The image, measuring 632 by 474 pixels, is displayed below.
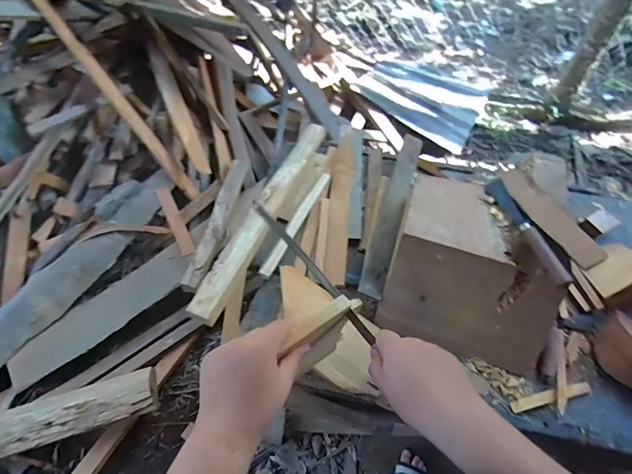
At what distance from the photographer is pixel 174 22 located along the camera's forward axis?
1.50m

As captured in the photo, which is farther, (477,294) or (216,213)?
(216,213)

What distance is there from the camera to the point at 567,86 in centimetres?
188.4

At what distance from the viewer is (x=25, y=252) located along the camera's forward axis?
54.31 inches

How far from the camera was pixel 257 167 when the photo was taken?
1.65 metres

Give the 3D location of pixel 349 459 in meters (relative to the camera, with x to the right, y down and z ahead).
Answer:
(0.105, 0.685, 1.174)

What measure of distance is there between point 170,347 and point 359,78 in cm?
155.6

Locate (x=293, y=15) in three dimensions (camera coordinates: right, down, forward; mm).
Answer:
(-109, -1127, 1946)

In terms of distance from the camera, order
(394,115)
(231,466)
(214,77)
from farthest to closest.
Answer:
(394,115), (214,77), (231,466)

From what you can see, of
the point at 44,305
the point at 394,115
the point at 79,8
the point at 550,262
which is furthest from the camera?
the point at 394,115

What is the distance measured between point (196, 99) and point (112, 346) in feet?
3.42

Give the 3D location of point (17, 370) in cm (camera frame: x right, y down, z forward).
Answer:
(-88.5, 39.8, 116.9)

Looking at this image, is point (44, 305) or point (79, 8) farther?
point (79, 8)

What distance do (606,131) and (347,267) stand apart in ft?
6.46

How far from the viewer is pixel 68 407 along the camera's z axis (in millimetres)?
1083

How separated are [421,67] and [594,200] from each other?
5.295 feet

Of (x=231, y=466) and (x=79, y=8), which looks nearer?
(x=231, y=466)

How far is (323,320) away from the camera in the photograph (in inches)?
16.41

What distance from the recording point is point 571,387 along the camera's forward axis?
69.7cm

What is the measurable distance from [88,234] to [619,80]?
2.69m

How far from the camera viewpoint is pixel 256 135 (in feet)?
5.57

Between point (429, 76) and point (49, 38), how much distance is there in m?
1.87

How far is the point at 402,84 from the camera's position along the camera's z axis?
6.839 ft
